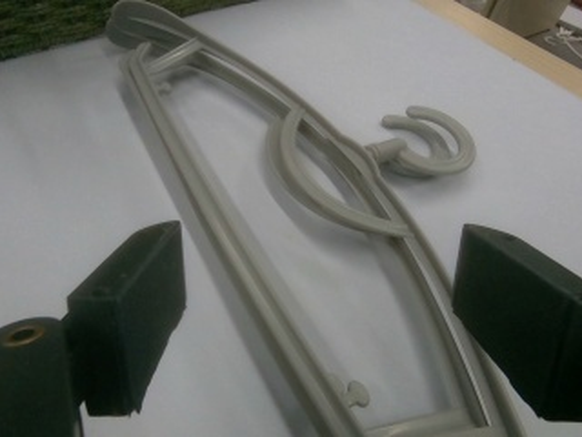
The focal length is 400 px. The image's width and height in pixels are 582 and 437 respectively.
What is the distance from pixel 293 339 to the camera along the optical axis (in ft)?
0.608

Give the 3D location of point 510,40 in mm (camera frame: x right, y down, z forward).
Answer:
(250, -202, 453)

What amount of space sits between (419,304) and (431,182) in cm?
9.6

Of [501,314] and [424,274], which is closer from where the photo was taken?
[501,314]

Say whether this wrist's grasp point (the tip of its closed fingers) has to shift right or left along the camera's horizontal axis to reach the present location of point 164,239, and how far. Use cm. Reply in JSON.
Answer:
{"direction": "left", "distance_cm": 3.4}

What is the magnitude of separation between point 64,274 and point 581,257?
298mm

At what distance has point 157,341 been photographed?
80mm

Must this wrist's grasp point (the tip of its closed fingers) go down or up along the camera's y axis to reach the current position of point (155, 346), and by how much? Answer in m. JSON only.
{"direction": "down", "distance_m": 0.019}

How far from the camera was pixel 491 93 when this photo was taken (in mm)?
345

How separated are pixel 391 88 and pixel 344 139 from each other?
110 mm

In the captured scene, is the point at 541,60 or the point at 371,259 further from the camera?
the point at 541,60

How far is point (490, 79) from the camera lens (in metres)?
0.360

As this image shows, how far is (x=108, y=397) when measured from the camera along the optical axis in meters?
0.068

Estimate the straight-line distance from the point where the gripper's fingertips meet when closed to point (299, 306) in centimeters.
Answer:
10.2

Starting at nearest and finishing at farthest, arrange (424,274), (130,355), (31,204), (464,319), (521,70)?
(130,355)
(464,319)
(424,274)
(31,204)
(521,70)

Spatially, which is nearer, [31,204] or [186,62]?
[31,204]

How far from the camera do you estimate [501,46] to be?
1.440ft

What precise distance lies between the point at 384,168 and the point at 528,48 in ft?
1.019

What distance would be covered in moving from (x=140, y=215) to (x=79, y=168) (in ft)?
0.198

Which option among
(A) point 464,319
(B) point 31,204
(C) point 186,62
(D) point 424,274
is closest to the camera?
(A) point 464,319

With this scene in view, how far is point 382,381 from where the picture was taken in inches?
7.30

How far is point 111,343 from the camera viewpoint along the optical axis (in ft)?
0.216

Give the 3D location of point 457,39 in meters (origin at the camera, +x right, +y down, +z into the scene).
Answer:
(0.169, -0.182, 0.402)

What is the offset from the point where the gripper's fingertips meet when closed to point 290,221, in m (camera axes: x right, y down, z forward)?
(-0.007, -0.005, 0.127)

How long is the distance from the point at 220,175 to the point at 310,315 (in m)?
0.110

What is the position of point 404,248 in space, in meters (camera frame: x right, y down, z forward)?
(0.063, 0.017, 0.221)

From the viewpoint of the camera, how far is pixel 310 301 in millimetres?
208
